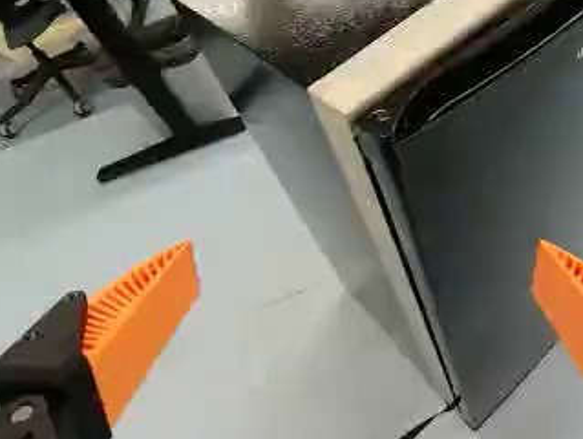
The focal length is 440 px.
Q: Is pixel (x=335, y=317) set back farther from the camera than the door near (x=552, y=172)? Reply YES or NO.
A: YES.
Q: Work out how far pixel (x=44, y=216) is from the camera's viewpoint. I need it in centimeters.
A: 167.5 centimeters.
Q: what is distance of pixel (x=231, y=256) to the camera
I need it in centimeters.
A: 125.9 centimeters.
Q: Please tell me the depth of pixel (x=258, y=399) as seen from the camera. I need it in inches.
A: 39.4 inches.
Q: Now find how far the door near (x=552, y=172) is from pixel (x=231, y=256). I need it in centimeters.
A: 95.4 centimeters.
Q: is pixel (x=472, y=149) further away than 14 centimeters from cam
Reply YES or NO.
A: YES.
